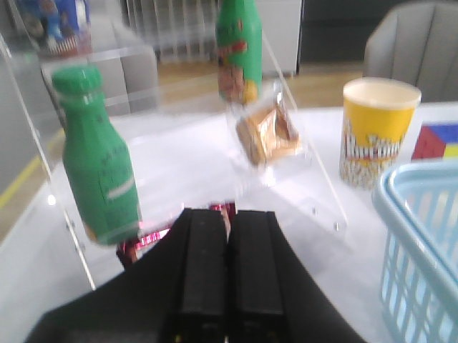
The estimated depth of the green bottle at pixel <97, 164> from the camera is 34.7 centimetres.
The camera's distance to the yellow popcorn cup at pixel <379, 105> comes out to 54.3 centimetres.
